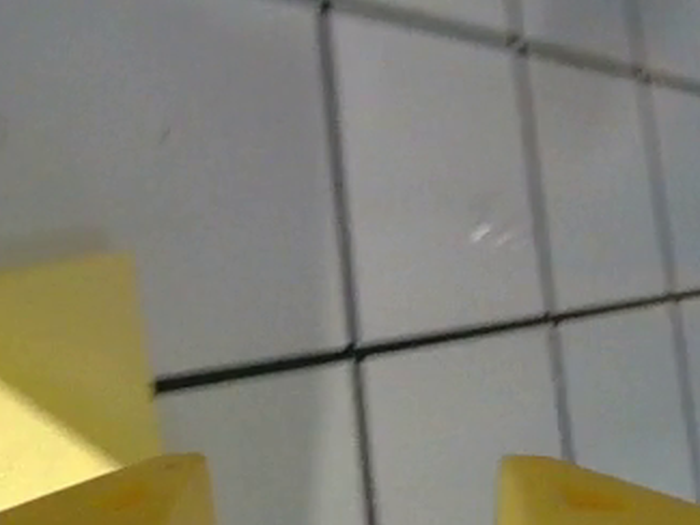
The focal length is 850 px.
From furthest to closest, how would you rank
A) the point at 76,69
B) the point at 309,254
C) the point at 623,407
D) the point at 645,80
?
the point at 645,80, the point at 623,407, the point at 309,254, the point at 76,69

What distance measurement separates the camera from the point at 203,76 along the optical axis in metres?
0.205

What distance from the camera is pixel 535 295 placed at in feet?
0.980

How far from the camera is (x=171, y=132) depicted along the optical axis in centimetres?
19.8

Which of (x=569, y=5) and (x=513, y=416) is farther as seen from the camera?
(x=569, y=5)

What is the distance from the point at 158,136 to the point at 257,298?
0.153 feet

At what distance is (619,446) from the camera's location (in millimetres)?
329

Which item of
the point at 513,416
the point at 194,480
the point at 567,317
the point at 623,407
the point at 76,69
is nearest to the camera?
the point at 194,480

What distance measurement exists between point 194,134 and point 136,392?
6.1 centimetres

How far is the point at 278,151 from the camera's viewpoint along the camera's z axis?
22.1 cm

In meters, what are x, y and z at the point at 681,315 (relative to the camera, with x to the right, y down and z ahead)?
(0.146, 0.023, 0.380)

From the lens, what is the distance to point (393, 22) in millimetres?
258

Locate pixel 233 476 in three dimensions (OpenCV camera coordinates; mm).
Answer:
(-27, 49, 202)

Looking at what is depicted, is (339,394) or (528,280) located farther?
(528,280)

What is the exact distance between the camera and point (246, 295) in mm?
209

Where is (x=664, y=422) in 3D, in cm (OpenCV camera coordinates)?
(12.9, 6.5, 35.8)

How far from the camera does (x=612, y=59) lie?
360mm

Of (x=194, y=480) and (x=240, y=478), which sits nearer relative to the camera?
(x=194, y=480)

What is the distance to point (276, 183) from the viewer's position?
219 millimetres

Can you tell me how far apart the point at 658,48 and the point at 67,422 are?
12.94 inches

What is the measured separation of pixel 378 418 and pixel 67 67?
0.404 ft

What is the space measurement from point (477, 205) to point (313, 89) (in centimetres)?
7.7

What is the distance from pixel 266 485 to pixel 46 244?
0.259 feet
